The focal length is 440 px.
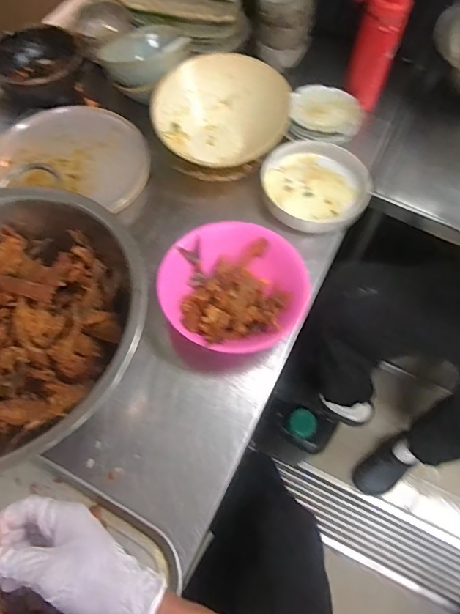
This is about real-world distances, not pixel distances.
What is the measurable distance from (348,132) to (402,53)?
0.906ft

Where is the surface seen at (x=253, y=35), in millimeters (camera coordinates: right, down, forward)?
(50, -584, 949)

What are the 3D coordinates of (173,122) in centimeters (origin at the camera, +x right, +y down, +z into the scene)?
(-10.3, -33.8, 80.9)

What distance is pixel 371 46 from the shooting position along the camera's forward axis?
80.2cm

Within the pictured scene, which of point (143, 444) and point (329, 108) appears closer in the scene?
point (143, 444)

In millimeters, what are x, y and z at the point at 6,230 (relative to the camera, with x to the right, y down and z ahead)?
(-302, -103, 595)

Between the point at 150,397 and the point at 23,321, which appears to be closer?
the point at 23,321

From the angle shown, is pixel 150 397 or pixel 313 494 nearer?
pixel 150 397

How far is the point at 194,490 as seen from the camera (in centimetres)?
57.9

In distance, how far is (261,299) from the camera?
0.672 m

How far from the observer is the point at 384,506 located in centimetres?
134.5

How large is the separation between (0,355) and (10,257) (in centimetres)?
13.2

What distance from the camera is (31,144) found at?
803 mm

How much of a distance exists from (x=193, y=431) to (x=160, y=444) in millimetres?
48

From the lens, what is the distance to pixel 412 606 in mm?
1234

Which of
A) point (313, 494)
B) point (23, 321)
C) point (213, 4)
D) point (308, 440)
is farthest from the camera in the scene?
point (313, 494)

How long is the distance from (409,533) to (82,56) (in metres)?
1.499

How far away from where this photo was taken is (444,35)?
35.28 inches

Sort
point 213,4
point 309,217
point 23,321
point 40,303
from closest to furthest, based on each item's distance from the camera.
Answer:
point 23,321, point 40,303, point 309,217, point 213,4

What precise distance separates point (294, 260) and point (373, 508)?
3.340ft

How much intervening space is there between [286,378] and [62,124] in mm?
697

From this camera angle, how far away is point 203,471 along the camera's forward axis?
0.588m

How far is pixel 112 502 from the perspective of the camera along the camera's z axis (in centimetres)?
56.9
